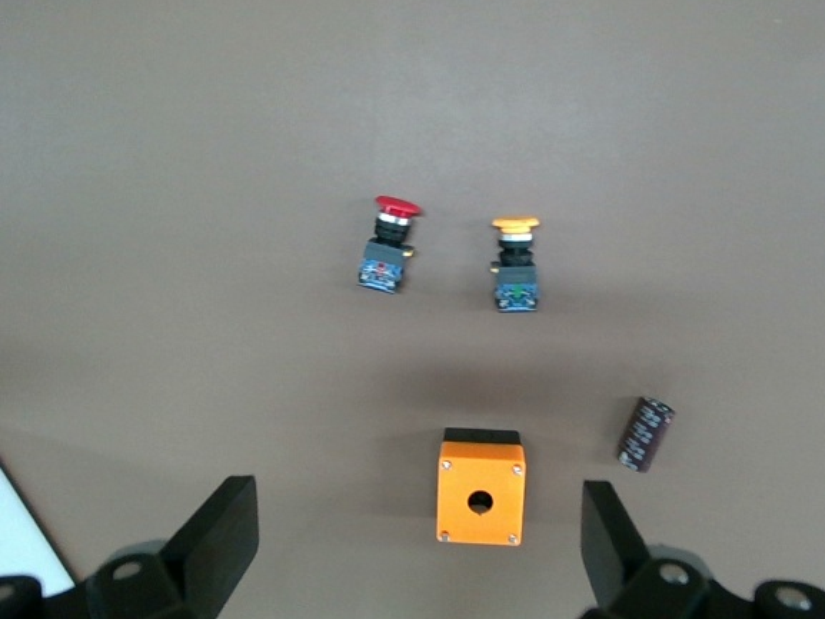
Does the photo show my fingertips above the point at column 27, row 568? yes
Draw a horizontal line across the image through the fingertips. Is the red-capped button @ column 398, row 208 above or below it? above
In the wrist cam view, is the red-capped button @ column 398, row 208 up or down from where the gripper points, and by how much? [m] 0.095 up
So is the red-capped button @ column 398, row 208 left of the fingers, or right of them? left
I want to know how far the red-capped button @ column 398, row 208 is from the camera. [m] 0.463
